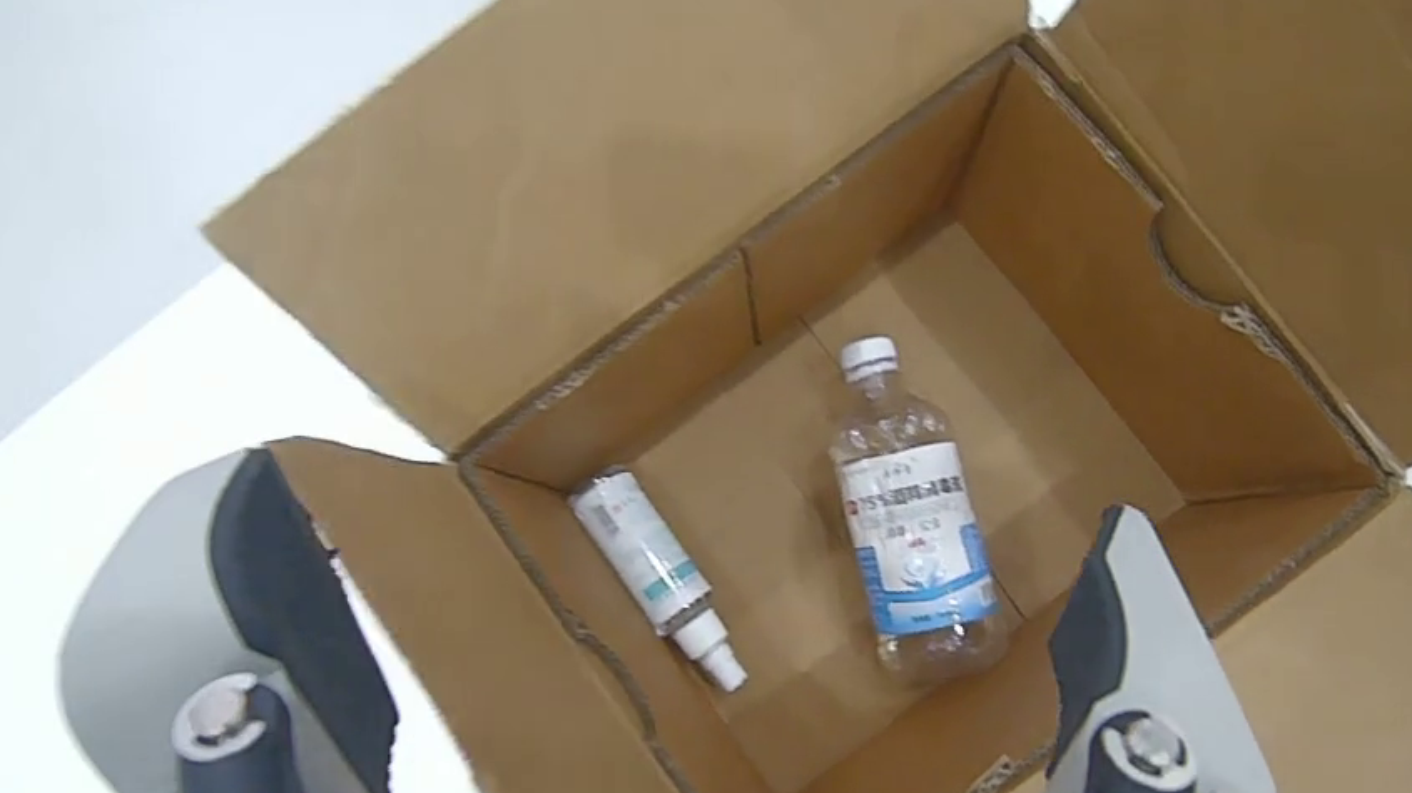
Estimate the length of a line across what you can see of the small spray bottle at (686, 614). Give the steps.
Real size ≈ 13.7 cm
Opposite edges: (594, 482), (738, 689)
Size in pixels = √((738 - 594)² + (689 - 482)²) = 252 px
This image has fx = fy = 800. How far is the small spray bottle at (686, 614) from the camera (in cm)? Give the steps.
Depth = focal length · real size / size in pixels = 800 · 13.7 / 252 = 43.5 cm
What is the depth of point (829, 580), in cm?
46.2
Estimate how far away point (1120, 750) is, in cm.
8.2
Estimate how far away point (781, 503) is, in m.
0.469
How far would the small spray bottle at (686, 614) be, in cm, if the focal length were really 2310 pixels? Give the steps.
Depth = focal length · real size / size in pixels = 2310 · 13.7 / 252 = 125.6 cm
